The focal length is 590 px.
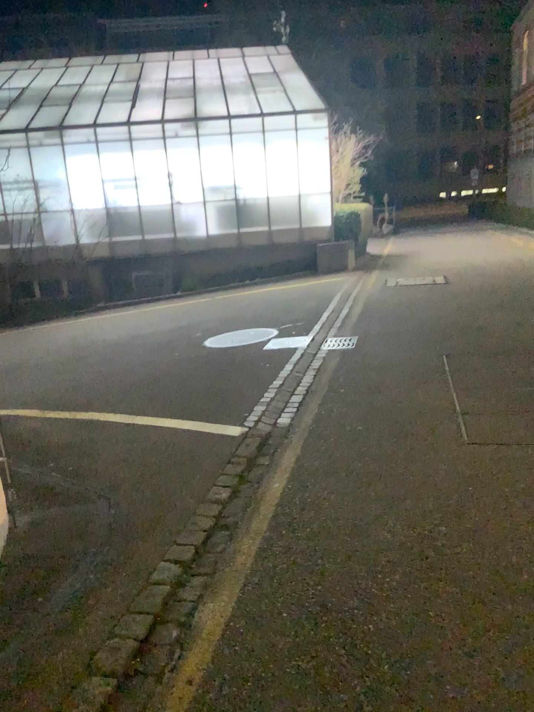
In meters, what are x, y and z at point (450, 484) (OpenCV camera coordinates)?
(0.99, 0.73, 3.19)

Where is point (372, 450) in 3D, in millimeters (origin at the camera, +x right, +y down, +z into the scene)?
(671, 642, 3719)

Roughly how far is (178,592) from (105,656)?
417 mm

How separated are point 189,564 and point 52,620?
610 millimetres

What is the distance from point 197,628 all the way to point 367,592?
2.24ft

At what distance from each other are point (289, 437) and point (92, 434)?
58.0 inches

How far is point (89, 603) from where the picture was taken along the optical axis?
244 cm

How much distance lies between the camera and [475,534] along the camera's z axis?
106 inches

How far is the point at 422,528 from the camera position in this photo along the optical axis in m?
2.79

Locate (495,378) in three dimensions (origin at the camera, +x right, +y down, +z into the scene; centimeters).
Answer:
(186, 24, 480)

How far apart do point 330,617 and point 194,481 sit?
57.4 inches

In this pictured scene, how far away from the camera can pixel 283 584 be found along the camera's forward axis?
2486mm

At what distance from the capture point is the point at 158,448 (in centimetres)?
404

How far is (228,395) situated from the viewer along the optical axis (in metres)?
4.94

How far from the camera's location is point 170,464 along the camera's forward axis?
3768mm

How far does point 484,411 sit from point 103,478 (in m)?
2.61

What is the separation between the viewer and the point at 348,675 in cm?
197

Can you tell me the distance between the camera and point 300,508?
3105 millimetres
